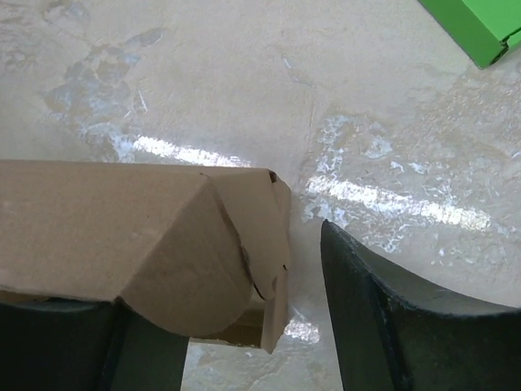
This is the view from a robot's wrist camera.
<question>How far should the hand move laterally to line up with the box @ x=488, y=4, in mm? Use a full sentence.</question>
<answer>Compared with the fingertips, the box @ x=488, y=4 sits off to the side by 132 mm to the right.</answer>
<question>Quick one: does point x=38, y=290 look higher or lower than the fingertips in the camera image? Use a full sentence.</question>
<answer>In the camera image, point x=38, y=290 appears lower than the fingertips.</answer>
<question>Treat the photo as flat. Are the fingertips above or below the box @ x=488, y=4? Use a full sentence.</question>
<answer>In the photo, the fingertips are below the box @ x=488, y=4.</answer>
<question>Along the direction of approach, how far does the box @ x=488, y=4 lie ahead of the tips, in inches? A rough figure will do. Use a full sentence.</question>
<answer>The gripper's remaining advance to be level with the box @ x=488, y=4 is 5 in.</answer>
